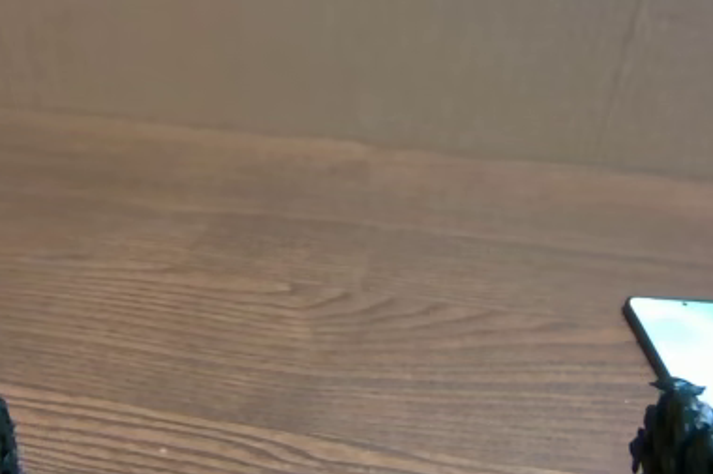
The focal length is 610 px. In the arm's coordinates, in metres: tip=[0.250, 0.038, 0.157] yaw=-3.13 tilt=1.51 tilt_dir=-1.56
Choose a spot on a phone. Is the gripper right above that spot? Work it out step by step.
Phone: at (708, 345)
Spot straight below the gripper: below the picture
Offset right in the picture ≈ 0.239 m
Offset up in the picture ≈ 0.203 m
Picture right, in the arm's axes = (cos(yaw), sin(yaw)) = (cos(-3.13), sin(-3.13)) = (-1.000, -0.012)
Picture up, in the arm's axes = (-sin(yaw), cos(yaw)) = (0.012, -1.000)
Move = offset right × picture right + offset up × picture up = 0.239 × (-1.000, -0.012) + 0.203 × (0.012, -1.000) = (-0.237, -0.206) m
New position = tip + move = (0.250, 0.038) + (-0.237, -0.206) = (0.013, -0.168) m
Length of the move = √((-0.237)² + (-0.206)²) = 0.314 m
Lined up (within 0.02 m)? 0.314 ≥ 0.02, so no
